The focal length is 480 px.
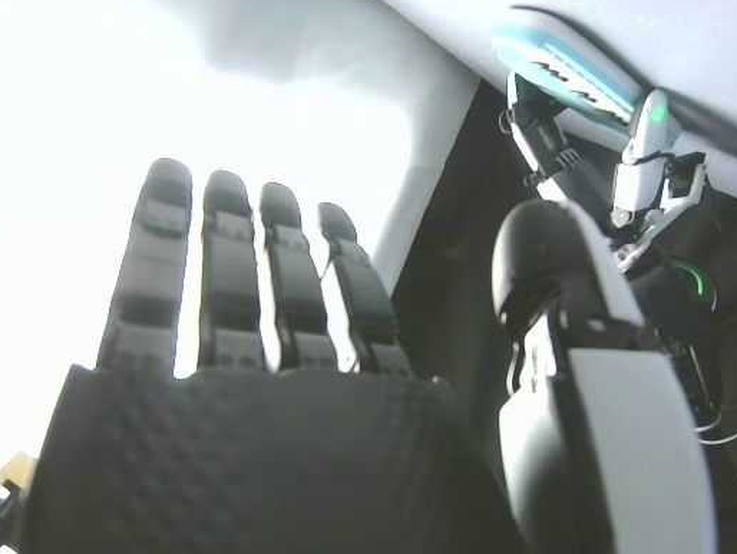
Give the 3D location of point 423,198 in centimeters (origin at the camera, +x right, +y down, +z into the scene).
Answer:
(7.9, -10.9, 68.8)

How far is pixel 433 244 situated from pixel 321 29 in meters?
0.327

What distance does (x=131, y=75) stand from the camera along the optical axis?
493 mm

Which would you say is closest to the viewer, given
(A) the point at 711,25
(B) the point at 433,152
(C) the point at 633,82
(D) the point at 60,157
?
(A) the point at 711,25

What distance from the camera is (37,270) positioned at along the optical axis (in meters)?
0.486

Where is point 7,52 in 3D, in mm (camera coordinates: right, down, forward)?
(-320, -199, 446)

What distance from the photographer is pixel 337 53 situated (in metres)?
0.576

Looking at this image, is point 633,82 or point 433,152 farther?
point 433,152

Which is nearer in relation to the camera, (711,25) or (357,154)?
(711,25)

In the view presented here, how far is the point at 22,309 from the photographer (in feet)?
1.596

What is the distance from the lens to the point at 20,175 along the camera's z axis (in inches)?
18.41

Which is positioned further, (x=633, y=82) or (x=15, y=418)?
(x=15, y=418)

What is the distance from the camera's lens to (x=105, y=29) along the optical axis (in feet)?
1.561

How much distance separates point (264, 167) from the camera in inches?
22.48

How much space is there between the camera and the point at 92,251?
19.90 inches

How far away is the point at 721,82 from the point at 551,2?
0.109 metres

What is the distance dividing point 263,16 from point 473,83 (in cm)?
29.3

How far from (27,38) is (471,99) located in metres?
0.505

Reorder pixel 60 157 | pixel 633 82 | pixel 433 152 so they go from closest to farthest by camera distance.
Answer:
1. pixel 633 82
2. pixel 60 157
3. pixel 433 152

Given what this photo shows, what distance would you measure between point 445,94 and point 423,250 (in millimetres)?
219

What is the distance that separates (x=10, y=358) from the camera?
19.24 inches

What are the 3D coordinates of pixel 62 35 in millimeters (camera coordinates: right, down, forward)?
(-280, -220, 462)

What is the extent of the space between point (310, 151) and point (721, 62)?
1.412 feet
